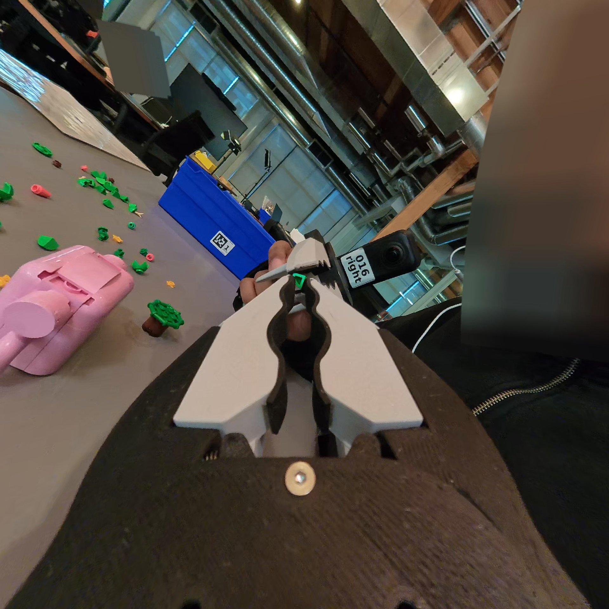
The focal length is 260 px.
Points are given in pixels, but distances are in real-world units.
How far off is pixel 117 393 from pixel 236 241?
1.312 ft

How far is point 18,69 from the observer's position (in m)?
0.428

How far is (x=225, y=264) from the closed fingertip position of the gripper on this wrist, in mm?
406

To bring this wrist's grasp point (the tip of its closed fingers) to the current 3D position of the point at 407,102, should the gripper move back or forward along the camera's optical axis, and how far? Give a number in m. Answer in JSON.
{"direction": "forward", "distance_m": 3.079}

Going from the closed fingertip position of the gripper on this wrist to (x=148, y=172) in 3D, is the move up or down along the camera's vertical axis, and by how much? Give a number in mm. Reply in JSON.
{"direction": "up", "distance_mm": 303}

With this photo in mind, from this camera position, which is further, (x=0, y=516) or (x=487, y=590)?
(x=0, y=516)

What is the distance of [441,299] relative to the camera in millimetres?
4408

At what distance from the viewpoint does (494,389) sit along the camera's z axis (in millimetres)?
221

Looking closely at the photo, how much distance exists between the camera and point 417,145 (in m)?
3.583

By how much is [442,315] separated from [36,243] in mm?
419

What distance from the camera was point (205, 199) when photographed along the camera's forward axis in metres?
0.477

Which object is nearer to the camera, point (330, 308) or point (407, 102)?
point (330, 308)

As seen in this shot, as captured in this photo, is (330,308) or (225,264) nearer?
(330,308)

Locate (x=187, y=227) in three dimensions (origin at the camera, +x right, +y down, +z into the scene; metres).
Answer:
(-0.227, -0.149, 0.495)

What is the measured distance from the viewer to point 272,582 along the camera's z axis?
0.126 feet

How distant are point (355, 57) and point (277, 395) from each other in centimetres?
478.9

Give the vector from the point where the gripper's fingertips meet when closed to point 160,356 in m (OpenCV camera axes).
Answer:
(-0.109, 0.054, 0.041)

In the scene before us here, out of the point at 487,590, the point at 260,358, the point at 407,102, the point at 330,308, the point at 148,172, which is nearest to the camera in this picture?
the point at 487,590

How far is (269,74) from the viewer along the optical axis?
4.770 metres

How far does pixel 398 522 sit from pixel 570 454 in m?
0.203

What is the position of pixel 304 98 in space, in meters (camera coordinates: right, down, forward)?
(0.003, -3.685, 4.563)

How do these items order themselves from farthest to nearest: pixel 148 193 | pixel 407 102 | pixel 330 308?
pixel 407 102, pixel 148 193, pixel 330 308

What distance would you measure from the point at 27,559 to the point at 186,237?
1.482 ft

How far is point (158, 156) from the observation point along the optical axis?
77.28 inches

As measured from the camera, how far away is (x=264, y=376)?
76 mm

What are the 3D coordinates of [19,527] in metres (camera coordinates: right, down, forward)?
(-0.095, 0.074, 0.085)

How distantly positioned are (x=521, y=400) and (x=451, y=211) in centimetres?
339.7
